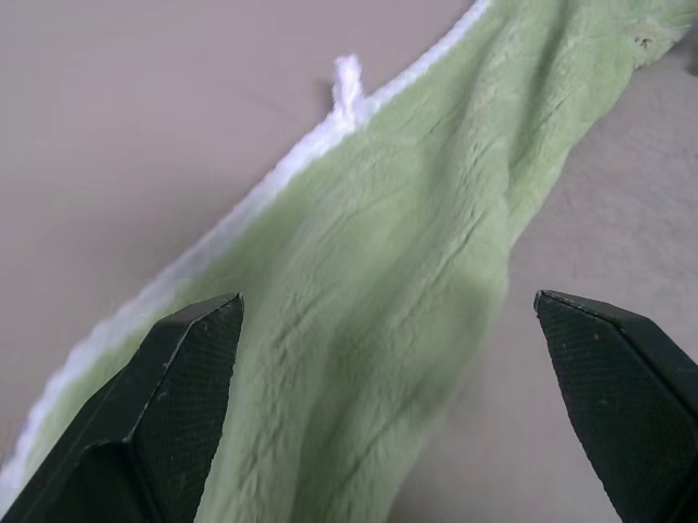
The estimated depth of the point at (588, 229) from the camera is 17.9 centimetres.
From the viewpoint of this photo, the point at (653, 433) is 6.4 centimetres away.
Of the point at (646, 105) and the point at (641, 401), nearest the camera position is the point at (641, 401).
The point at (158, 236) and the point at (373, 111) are 10.3 centimetres apart.
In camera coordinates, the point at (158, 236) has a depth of 15.6 centimetres.
